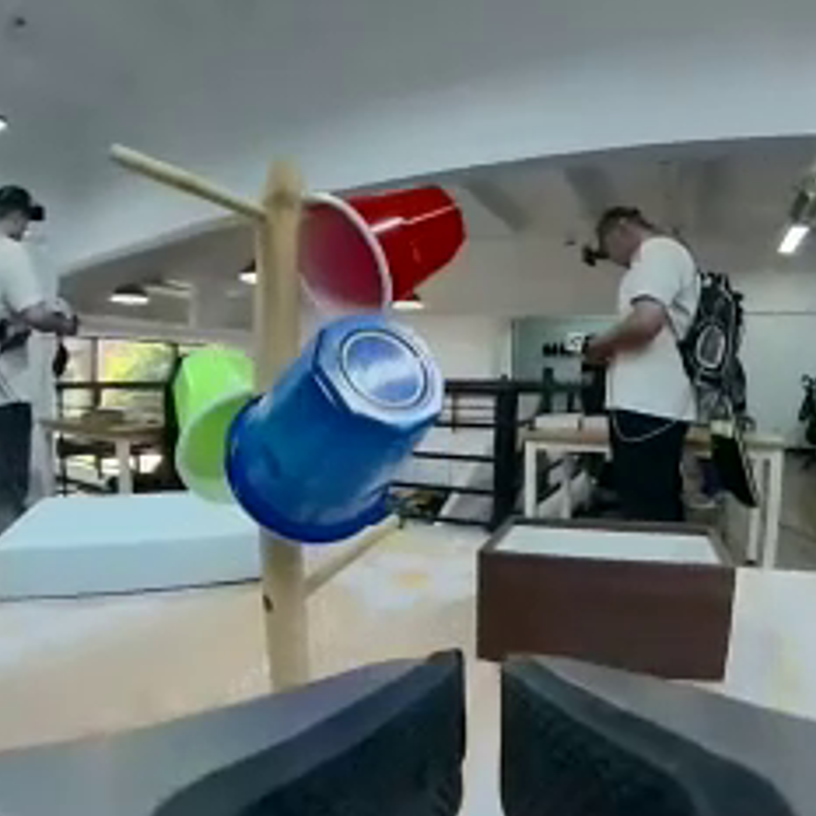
Input: Does the blue cup seen at (316, 450) measure wider than 8 centimetres across? Return a boolean.
Output: False
Input: Depth comparison between the blue cup seen at (316, 450) and the green cup seen at (215, 383): which is farther?
Output: green cup
Input: Let me check the distance from the blue cup seen at (316, 450) to the red cup seen at (372, 250). Measure in cm. Number only.
Output: 13.4
